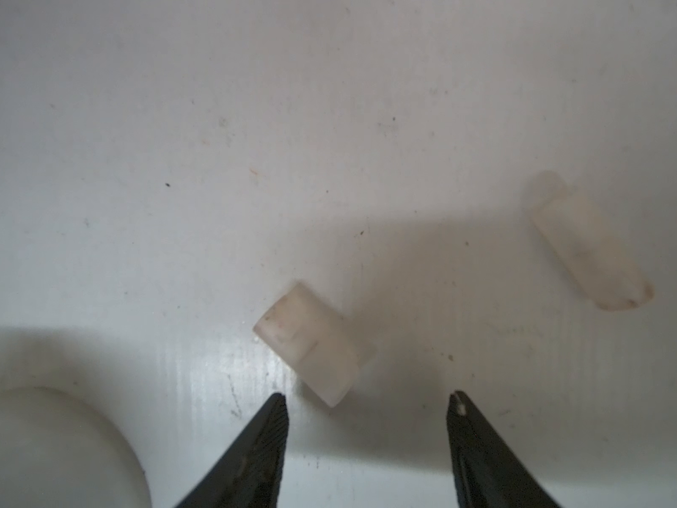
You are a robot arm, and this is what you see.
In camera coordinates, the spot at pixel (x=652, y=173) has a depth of 81 mm.
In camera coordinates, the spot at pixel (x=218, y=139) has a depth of 102 mm.
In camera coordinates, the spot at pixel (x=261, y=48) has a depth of 97 mm.
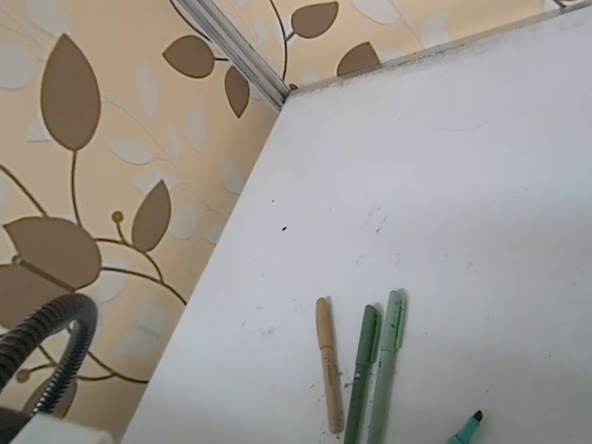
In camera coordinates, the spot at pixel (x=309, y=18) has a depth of 749 mm.
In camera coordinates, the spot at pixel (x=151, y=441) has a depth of 618 mm.
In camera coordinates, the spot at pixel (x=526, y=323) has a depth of 381 mm.
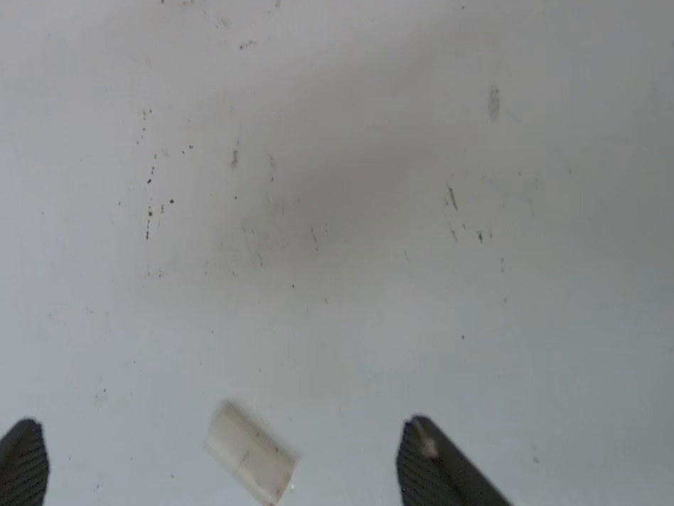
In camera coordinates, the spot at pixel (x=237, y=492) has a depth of 211 mm.
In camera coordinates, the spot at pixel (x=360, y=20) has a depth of 231 mm.
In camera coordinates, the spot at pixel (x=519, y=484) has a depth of 209 mm.
